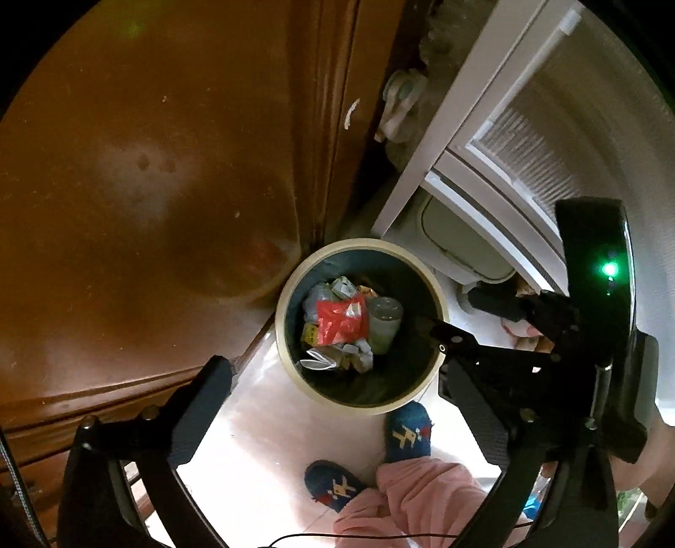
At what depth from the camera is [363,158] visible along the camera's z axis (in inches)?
10.03

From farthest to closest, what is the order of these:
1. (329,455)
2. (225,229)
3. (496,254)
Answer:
1. (329,455)
2. (496,254)
3. (225,229)

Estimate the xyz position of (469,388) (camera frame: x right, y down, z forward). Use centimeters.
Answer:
(5.1, 3.9, 8.4)

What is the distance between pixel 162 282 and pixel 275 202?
9.3 centimetres

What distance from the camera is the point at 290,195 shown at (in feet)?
0.596

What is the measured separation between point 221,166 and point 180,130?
3.3cm

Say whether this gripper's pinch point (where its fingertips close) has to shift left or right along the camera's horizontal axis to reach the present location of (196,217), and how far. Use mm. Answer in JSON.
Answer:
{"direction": "left", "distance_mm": 64}

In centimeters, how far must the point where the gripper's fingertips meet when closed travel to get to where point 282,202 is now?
11.3

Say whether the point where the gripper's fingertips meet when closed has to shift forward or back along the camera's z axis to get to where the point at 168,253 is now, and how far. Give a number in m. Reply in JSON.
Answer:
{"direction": "back", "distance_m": 0.029}

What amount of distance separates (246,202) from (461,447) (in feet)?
2.335

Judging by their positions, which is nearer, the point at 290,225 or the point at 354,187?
the point at 290,225

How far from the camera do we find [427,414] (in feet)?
1.740

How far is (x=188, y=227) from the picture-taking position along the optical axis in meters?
0.104

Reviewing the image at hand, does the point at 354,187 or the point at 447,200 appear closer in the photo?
the point at 447,200

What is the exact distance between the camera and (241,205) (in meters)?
0.133

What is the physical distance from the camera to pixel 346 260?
0.393 metres

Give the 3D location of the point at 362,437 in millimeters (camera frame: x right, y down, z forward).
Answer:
(59, 343, 519)

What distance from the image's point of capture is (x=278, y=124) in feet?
0.348

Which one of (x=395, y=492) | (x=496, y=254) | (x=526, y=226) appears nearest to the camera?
(x=526, y=226)

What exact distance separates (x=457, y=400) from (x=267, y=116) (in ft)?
0.488

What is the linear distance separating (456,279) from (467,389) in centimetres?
35.3

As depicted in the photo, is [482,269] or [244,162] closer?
[244,162]

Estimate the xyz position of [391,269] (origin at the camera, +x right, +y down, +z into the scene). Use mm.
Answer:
(88, -26, 406)

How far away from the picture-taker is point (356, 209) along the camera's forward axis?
1.278 ft

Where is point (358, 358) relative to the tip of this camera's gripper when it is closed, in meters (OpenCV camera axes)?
(0.043, 0.103, 0.355)

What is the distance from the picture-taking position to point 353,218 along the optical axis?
0.404m

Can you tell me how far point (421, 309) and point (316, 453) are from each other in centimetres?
40.0
